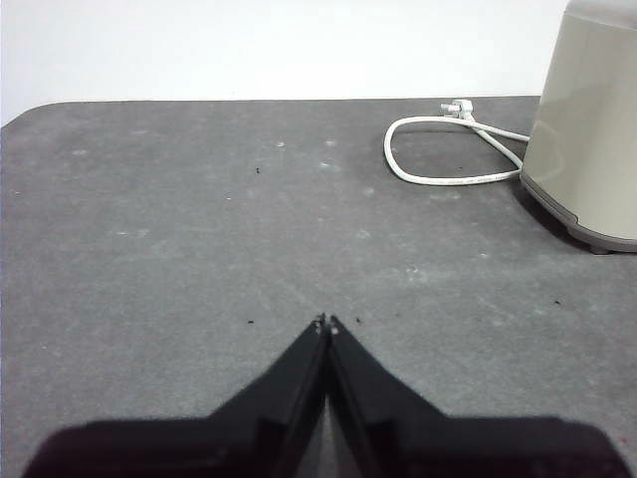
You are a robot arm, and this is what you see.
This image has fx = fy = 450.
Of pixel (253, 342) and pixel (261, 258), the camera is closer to pixel (253, 342).
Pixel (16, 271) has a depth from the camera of 345 millimeters.
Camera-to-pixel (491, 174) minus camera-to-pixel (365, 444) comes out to 420 millimeters.
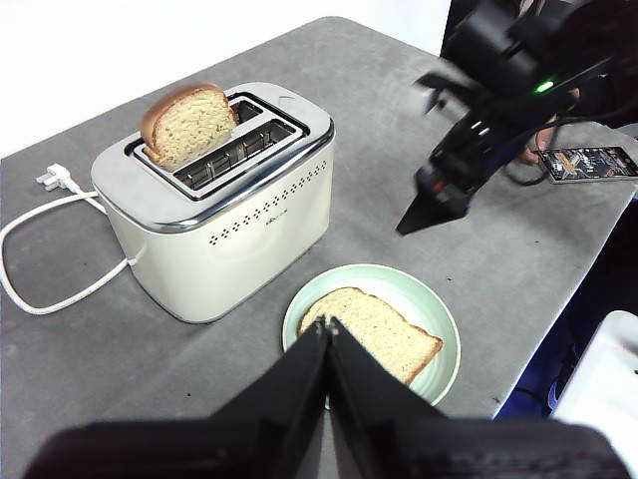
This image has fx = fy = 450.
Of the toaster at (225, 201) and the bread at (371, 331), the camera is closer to the toaster.
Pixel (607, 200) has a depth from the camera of 718 millimeters.
